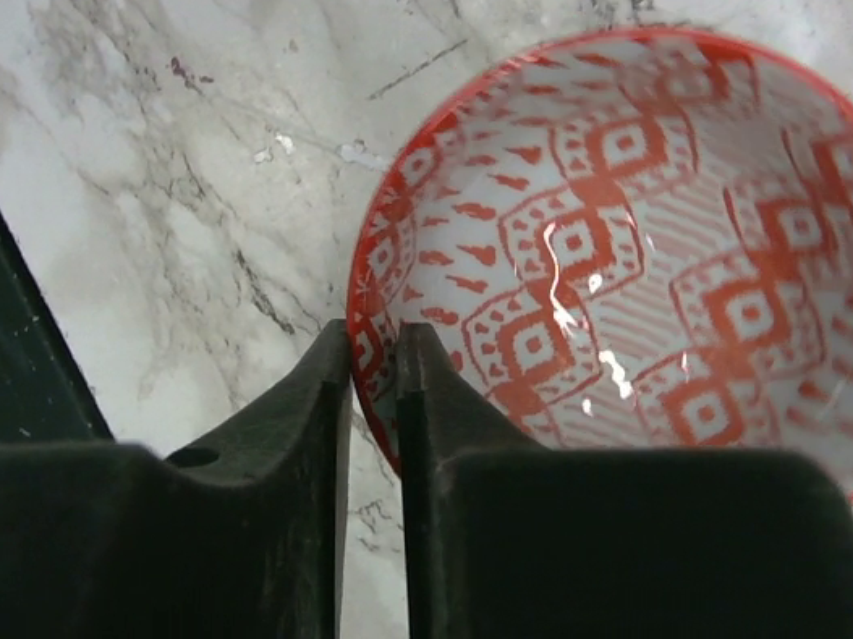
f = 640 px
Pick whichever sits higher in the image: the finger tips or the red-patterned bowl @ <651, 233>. The red-patterned bowl @ <651, 233>.
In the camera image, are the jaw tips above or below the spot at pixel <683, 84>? Below.
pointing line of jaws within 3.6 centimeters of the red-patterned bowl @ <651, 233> no
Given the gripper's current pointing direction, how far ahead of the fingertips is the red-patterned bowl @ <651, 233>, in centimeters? About 2.2 centimeters.
